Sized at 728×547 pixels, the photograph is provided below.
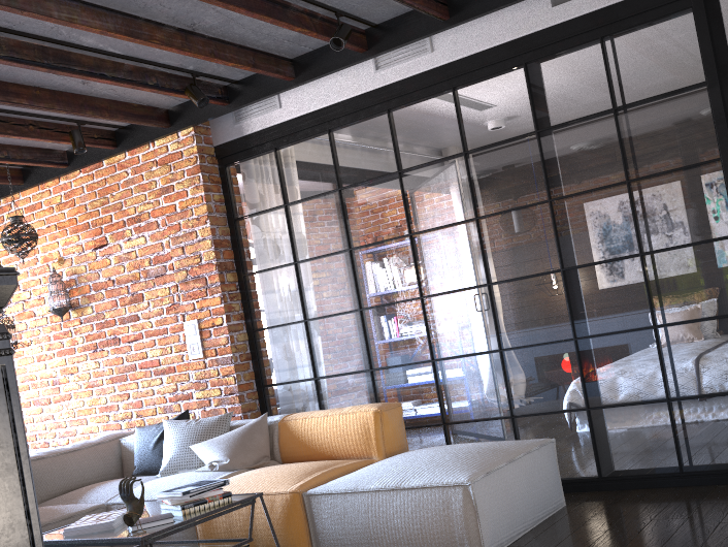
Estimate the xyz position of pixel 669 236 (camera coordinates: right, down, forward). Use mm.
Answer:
(1521, -179, 4661)

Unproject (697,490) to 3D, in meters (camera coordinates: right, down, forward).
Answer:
(1.62, 1.06, 4.50)

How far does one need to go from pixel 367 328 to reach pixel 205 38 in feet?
6.35

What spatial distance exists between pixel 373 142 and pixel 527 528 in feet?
8.07

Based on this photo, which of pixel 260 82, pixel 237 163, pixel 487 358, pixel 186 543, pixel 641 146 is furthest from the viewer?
pixel 237 163

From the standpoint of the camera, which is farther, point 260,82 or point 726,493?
point 260,82

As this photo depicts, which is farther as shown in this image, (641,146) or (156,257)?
(156,257)

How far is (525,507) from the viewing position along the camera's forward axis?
13.7ft

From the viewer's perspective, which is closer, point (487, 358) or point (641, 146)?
point (641, 146)

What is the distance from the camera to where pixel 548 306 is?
4993 millimetres

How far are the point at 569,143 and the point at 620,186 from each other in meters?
0.35

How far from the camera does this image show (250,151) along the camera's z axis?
19.7ft

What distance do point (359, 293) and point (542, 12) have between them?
1.90 m

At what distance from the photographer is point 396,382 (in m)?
5.49

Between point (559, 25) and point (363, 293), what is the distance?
1875 mm

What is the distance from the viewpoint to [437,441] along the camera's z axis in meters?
5.36

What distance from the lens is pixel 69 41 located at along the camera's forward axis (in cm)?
458

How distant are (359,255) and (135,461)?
75.3 inches

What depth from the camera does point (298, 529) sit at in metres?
4.25

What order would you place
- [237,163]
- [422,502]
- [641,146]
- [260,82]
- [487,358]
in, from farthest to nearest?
[237,163] > [260,82] > [487,358] > [641,146] > [422,502]

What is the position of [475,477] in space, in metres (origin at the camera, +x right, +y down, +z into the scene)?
(0.48, 0.87, 3.88)

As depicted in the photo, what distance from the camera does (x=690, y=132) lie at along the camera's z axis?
4603 mm

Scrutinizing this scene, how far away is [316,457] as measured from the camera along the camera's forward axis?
510 cm
